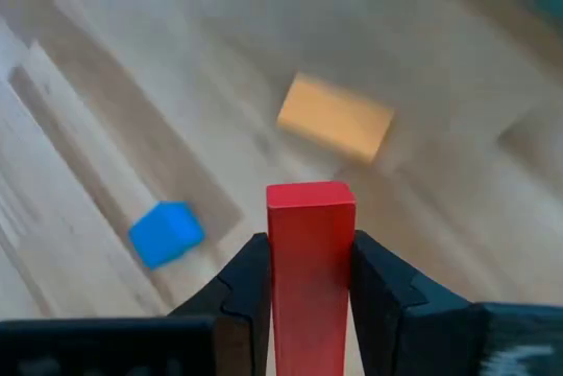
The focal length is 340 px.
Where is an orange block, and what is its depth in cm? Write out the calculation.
Pixel: (336, 116)
Opposite edges: (285, 96), (384, 139)
Span in pixels = √((384 - 285)² + (139 - 96)²) = 108 px
Physical span ≈ 6.2 cm
Depth = focal length · physical span / span in pixels = 340 · 6.2 / 108 = 19.5 cm
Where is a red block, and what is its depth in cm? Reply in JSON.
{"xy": [311, 260], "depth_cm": 9.7}
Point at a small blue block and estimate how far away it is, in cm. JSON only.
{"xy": [164, 232], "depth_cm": 20.9}
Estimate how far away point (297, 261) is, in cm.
9.6
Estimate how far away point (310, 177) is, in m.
0.21
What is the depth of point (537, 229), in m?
0.18
